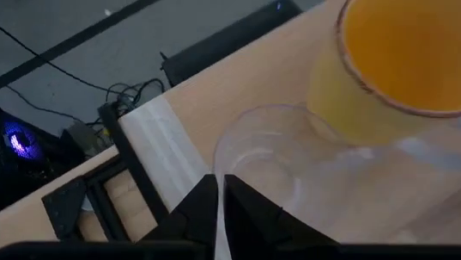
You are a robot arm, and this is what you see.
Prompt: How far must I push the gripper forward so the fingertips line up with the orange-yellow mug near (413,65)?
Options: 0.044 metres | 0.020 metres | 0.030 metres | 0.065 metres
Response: 0.065 metres

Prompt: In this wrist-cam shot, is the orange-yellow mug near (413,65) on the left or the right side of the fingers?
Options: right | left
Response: right

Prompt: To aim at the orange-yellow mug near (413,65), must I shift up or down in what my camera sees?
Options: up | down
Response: up

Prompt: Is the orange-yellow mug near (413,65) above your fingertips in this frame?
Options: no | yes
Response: yes

